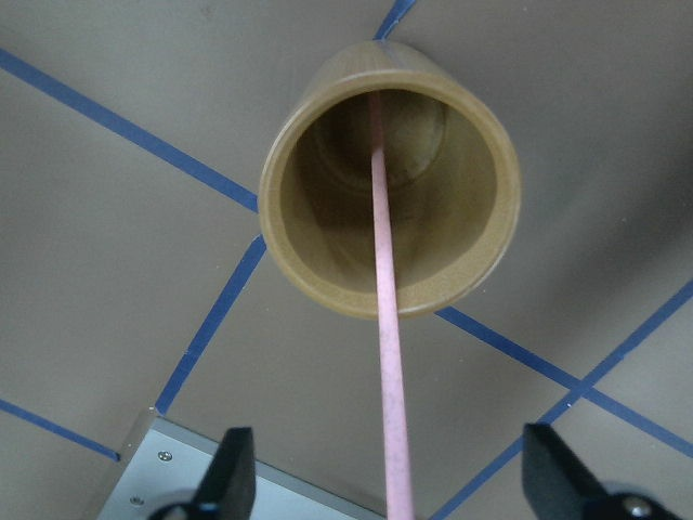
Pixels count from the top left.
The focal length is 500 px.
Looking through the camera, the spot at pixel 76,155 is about 28.2 cm away.
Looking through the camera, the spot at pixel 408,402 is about 35.2 cm away.
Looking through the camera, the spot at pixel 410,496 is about 13.6 cm away.
